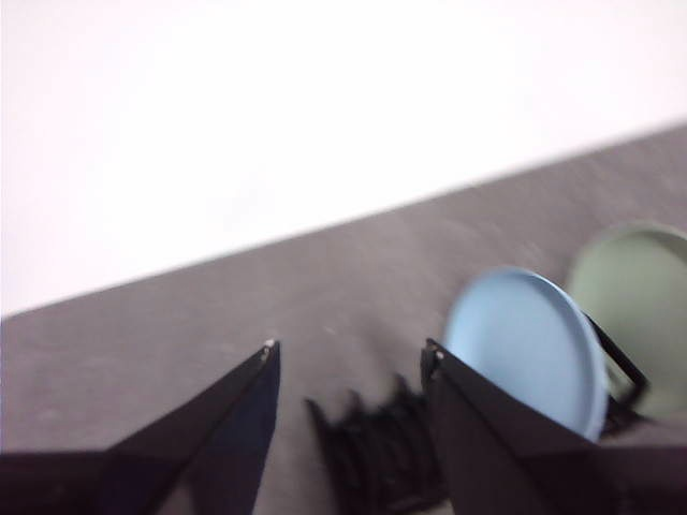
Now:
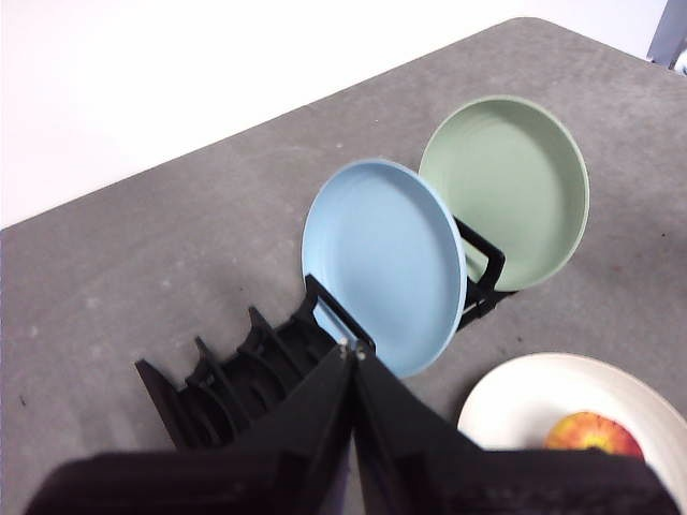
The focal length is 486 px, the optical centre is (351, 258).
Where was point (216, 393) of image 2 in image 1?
[363, 443]
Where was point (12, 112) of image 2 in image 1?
[241, 174]
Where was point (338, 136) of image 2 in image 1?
[497, 220]
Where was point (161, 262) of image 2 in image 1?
[327, 311]
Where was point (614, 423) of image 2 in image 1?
out of view
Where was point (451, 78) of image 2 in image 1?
[622, 176]
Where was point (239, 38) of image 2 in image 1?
[424, 128]
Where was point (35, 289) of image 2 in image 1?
[231, 313]
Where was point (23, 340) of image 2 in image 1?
[217, 354]
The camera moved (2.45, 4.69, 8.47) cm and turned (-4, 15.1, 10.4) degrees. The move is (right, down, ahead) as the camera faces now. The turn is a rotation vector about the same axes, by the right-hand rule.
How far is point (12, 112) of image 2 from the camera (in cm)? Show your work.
Match in image 1: (241, 174)
Lens distortion: small
Corrected for the turn = (241, 174) rotated by (4, -15.1, -10.4) degrees = (73, 164)
Parallax in x = 73 - 12 = 61 px
Pixels from centre = 73 - 351 = -278 px
Depth = (focal length · move right - pixels from centre · move ahead) / parallax = (486 · 2.45 - (-278) · 8.47) / 61 = (1190.7 - (-2354.66)) / 61 = 3545.36 / 61 = 58.1 cm
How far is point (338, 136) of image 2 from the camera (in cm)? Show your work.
Match in image 1: (497, 220)
Lens distortion: small
Corrected for the turn = (497, 220) rotated by (4, -15.1, -10.4) degrees = (354, 174)
Parallax in y = 174 - 136 = 38 px
Pixels from centre = 174 - 258 = -84 px
Depth = (focal length · move down - pixels from centre · move ahead) / parallax = (486 · 4.69 - (-84) · 8.47) / 38 = (2279.34 - (-711.48)) / 38 = 2990.82 / 38 = 78.7 cm
